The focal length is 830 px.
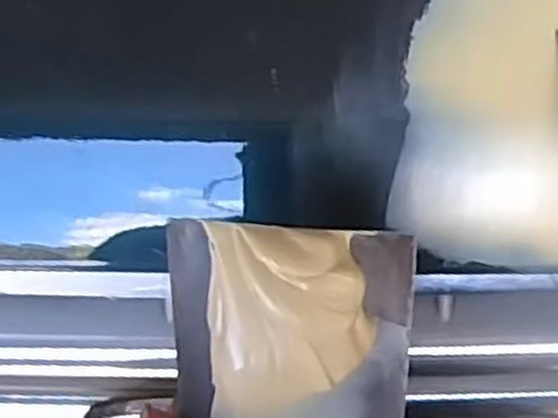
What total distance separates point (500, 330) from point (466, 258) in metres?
0.136

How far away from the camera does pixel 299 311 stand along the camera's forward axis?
24.2cm

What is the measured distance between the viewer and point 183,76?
309 millimetres

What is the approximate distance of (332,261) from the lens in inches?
9.53

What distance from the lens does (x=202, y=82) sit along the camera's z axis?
0.307 metres

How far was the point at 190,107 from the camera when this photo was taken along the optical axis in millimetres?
309

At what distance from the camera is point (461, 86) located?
29.5cm

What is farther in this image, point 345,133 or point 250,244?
point 345,133

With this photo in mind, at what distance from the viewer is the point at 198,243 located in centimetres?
24.0

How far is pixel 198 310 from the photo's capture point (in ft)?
0.807

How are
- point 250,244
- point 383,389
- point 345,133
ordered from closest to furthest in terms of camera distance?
point 250,244 → point 383,389 → point 345,133

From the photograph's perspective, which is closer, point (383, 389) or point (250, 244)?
point (250, 244)

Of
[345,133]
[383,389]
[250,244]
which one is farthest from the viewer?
[345,133]

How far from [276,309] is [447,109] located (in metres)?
0.104

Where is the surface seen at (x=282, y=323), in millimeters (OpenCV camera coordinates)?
(1, 33, 243)

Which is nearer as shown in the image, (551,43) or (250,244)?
(250,244)

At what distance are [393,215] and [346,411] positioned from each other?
74 mm

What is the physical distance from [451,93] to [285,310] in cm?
10.7

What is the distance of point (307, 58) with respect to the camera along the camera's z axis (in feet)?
0.990

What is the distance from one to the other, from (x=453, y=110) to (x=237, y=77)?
7.8 centimetres

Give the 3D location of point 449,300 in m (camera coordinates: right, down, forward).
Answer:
(0.088, 0.047, 0.421)

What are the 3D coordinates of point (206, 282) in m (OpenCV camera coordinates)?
(-0.021, 0.022, 0.245)
